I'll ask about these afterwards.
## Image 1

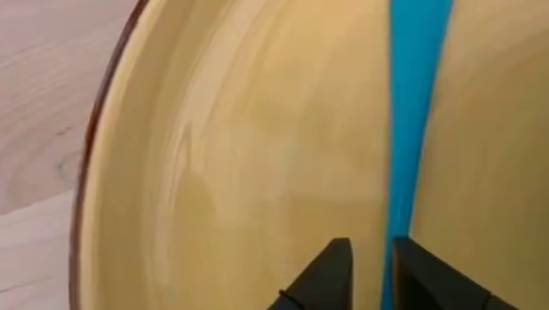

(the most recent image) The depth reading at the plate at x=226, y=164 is 12.2 cm.
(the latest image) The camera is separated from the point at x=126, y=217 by 11.4 cm.
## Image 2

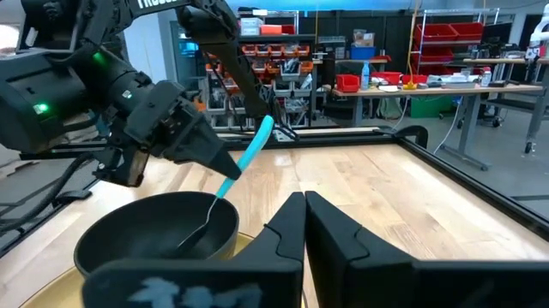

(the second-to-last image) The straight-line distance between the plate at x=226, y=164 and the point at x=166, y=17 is 4.0 cm.
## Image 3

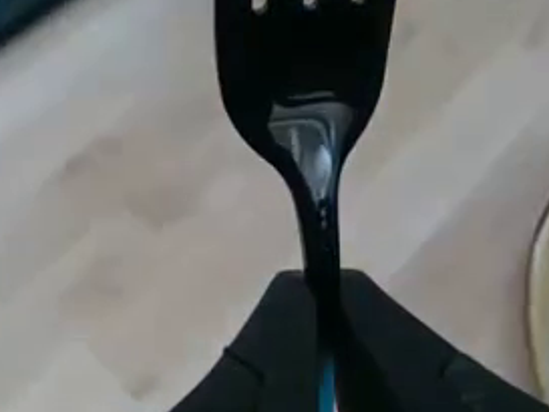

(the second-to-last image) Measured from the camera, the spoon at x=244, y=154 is 30.8 cm away.
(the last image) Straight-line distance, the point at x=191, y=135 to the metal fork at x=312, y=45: 29.5 cm.
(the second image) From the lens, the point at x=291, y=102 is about 274.4 cm away.
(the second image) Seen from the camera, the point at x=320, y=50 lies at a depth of 289.6 cm.
